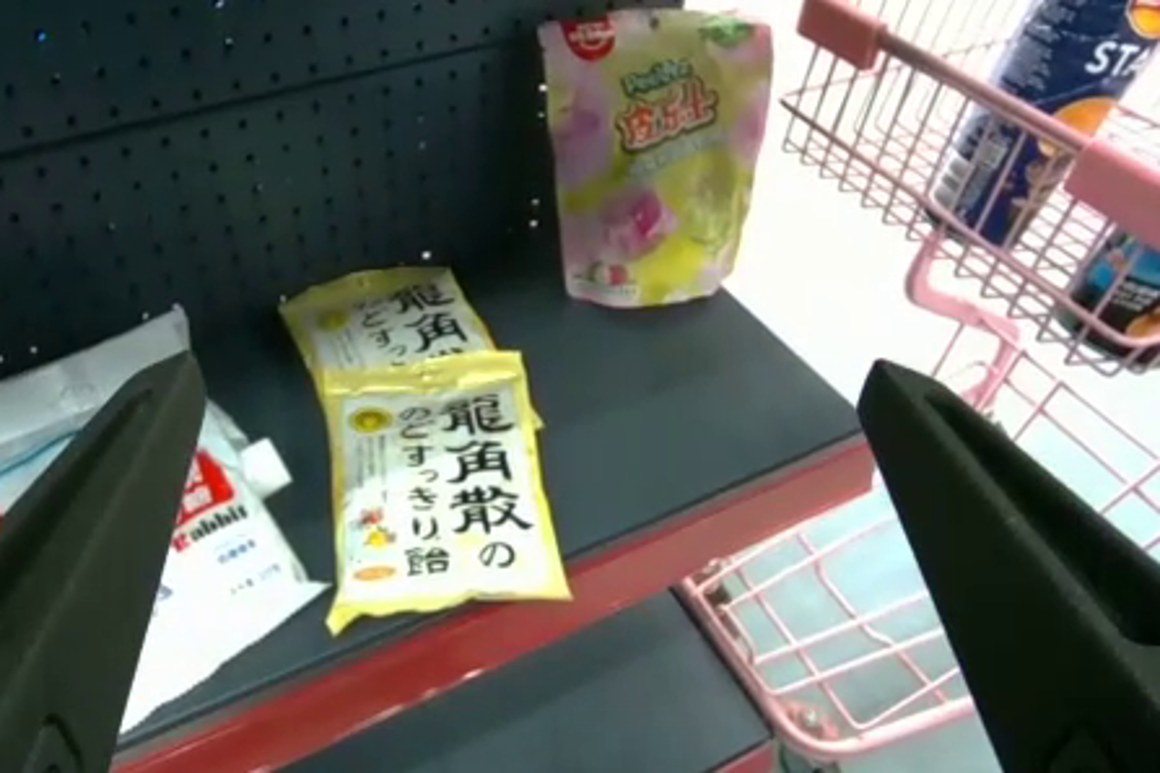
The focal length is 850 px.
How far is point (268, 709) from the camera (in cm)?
44.1
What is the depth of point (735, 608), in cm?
102.5
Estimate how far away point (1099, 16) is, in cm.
45.2
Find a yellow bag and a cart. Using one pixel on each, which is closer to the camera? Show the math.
Yellow bag: at (437, 483), depth ≈ 50.1 cm
Cart: at (813, 605), depth ≈ 104.6 cm
Compare the depths: 50.1 < 104.6
Closer to the camera: yellow bag
